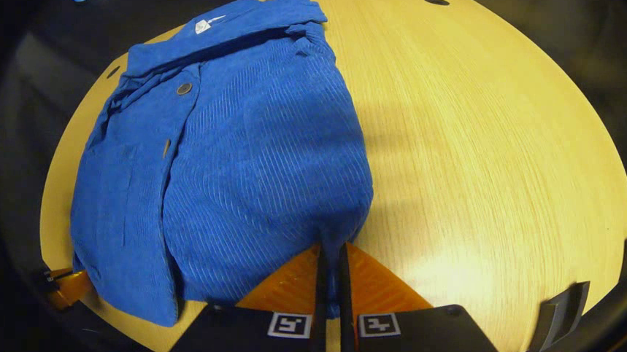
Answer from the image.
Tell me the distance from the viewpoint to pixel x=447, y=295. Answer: Pixel x=447, y=295 is at a depth of 11.9 centimetres.
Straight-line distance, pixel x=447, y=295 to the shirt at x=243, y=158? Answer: The actual distance between pixel x=447, y=295 and the shirt at x=243, y=158 is close to 19.0 centimetres.
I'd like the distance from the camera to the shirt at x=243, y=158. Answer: The shirt at x=243, y=158 is at a depth of 17.8 centimetres.
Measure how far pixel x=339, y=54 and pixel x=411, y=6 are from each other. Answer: Going straight from pixel x=339, y=54 to pixel x=411, y=6 covers 24.3 centimetres.
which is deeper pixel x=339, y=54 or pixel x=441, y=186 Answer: Comparing pixel x=339, y=54 with pixel x=441, y=186, the object at greater depth is pixel x=339, y=54.
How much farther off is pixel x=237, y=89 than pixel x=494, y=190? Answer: Relative to the camera, pixel x=237, y=89 is deeper than pixel x=494, y=190 by 8.8 centimetres.
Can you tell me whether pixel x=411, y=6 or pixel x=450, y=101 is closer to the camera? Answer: From the camera's viewpoint, the closer of pixel x=411, y=6 and pixel x=450, y=101 is pixel x=450, y=101.
